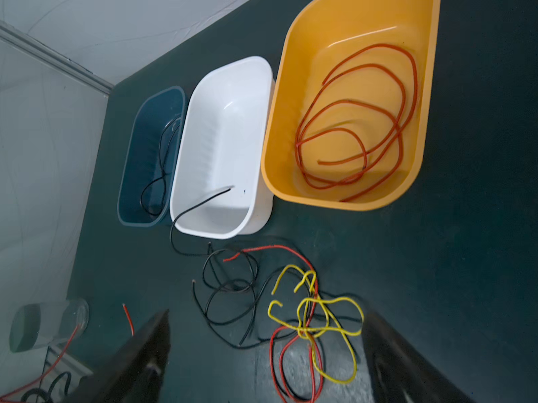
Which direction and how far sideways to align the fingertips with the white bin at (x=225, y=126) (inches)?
Left 3 in
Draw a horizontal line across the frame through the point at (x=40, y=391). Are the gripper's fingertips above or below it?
Above
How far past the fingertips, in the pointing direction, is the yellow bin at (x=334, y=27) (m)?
About 0.30 m
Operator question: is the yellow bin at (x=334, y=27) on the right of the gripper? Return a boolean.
True
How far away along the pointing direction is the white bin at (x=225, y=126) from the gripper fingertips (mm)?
About 363 mm
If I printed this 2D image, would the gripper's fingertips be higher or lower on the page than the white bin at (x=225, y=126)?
Lower
